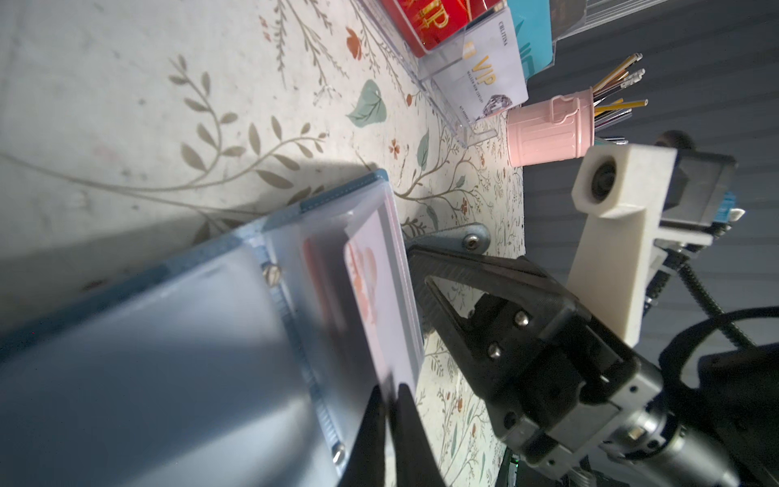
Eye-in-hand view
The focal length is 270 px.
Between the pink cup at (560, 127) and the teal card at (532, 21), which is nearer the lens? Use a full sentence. For the teal card at (532, 21) versus the pink cup at (560, 127), closer to the camera is the teal card.
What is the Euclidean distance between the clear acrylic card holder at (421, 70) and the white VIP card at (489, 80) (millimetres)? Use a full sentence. The white VIP card at (489, 80) lies at a distance from the clear acrylic card holder at (421, 70) of about 58 mm.
